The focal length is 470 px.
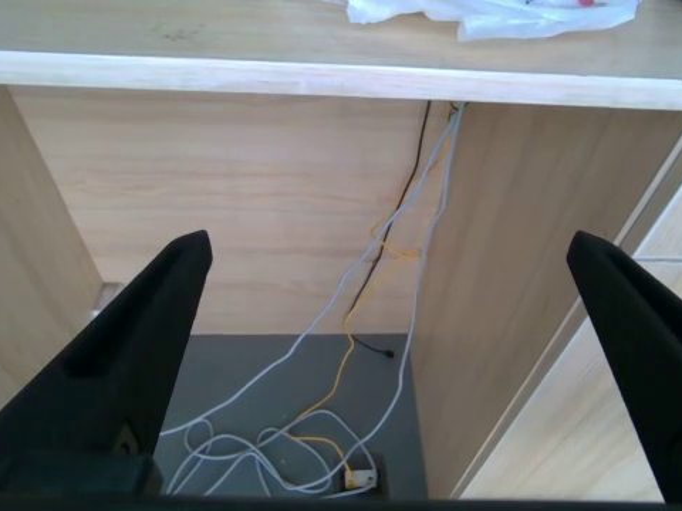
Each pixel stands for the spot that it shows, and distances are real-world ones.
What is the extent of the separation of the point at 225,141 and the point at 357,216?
11.19 inches

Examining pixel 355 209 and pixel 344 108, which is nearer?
pixel 344 108

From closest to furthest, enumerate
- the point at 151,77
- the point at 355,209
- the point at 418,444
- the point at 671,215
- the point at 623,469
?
the point at 151,77 < the point at 671,215 < the point at 623,469 < the point at 355,209 < the point at 418,444

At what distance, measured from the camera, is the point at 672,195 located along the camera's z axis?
34.5cm

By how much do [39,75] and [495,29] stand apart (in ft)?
0.83

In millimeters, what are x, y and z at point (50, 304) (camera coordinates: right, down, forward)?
(-528, 90, 863)

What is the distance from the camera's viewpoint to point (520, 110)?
549 millimetres

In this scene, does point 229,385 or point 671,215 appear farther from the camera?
point 229,385

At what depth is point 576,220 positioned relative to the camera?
44.1 centimetres

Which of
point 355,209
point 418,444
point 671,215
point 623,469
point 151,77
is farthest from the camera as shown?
point 418,444

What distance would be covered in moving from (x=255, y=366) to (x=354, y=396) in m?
0.25

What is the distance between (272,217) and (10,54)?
67.7cm

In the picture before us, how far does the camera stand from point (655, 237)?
0.38 meters

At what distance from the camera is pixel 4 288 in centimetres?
73.5

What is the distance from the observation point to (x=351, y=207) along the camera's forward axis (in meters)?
0.91

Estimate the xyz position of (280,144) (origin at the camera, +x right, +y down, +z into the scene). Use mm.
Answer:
(-105, -190, 813)

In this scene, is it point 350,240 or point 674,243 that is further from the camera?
point 350,240

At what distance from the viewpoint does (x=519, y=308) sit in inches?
22.13

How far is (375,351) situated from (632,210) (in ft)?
2.83

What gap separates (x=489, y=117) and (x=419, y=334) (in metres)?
0.56

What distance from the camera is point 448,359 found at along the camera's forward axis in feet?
2.77

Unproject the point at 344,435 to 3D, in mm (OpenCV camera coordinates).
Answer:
(6, 408, 1049)

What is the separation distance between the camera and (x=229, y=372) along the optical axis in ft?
3.71
